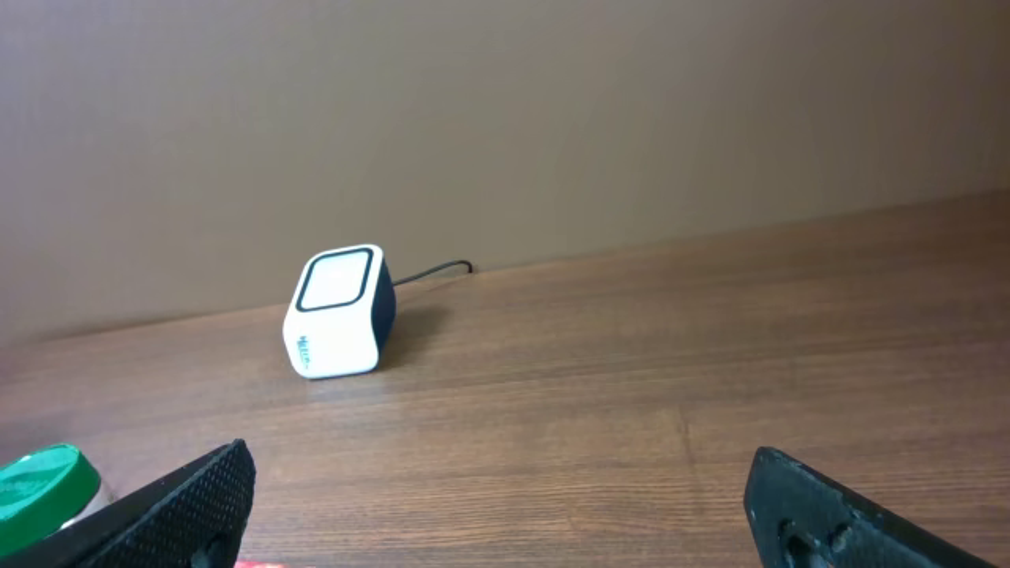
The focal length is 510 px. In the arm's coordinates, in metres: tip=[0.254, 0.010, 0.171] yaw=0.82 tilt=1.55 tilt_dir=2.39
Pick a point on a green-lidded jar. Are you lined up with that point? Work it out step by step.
Green-lidded jar: pixel (54, 491)
Spot straight below the gripper: below the image
Gap right in the image: about -0.281 m
Gap up in the image: about 0.137 m
Image right, in the arm's axes = (cos(yaw), sin(yaw)) = (cos(0.82), sin(0.82)) = (0.682, 0.731)
Image up, in the arm's axes = (-sin(yaw), cos(yaw)) = (-0.731, 0.682)
Move = gap right * image right + gap up * image up = -0.281 * (0.682, 0.731) + 0.137 * (-0.731, 0.682) = (-0.292, -0.112) m
Target = tip + move = (0.254, 0.010) + (-0.292, -0.112) = (-0.038, -0.102) m
Distance to move = sqrt((-0.292)^2 + (-0.112)^2) = 0.313 m
Lined up (within 0.02 m)? 0.313 >= 0.02, so no
